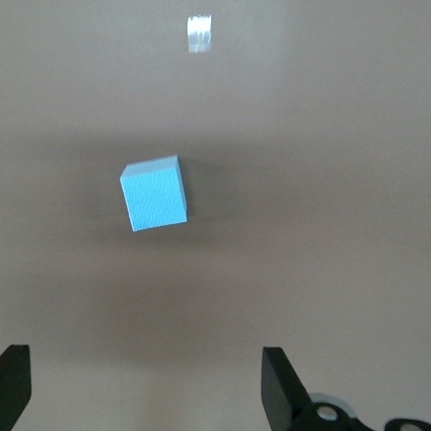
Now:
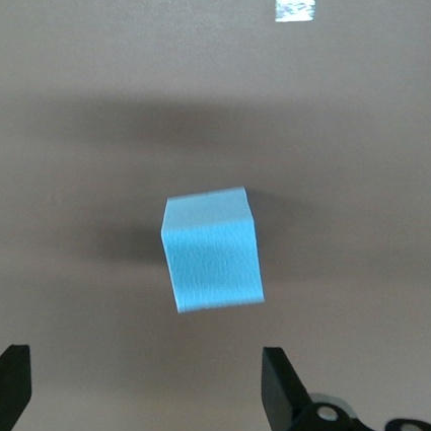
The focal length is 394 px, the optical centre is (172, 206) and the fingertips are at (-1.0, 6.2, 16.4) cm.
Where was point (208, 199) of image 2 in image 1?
[153, 162]
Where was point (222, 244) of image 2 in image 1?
[158, 183]
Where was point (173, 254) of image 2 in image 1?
[128, 192]
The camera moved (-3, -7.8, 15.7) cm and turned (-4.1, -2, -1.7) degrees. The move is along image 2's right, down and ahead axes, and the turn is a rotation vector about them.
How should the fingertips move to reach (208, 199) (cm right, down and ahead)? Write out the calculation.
Same point in image 1: (153, 162)
Lens distortion: small
With the camera's turn undone = (153, 162) rotated by (4.1, 2, 1.7) degrees = (168, 133)
Disparity in y = 133 - 199 = -66 px
Pixels from centre = 133 - 206 = -73 px
Depth = (focal length × move down - pixels from centre × move ahead) / disparity = (394 × (-7.8) - (-73) × 15.7) / (-66) = (-3073.2 - (-1146.1)) / (-66) = -1927.1 / (-66) = 29.2 cm
Right of the camera = (x - centre x) × depth / focal length = (208 - 172) × 29.2 / 394 = 2.7 cm
Down from the camera = (y - centre y) × depth / focal length = (199 - 206) × 29.2 / 394 = -0.5 cm
From the fingertips = (right, down, depth) - fingertips = (2.7, -0.5, 29.2) - (-1.0, 6.2, 16.4) = (3.7, -6.7, 12.8) cm
Between the fingers? no
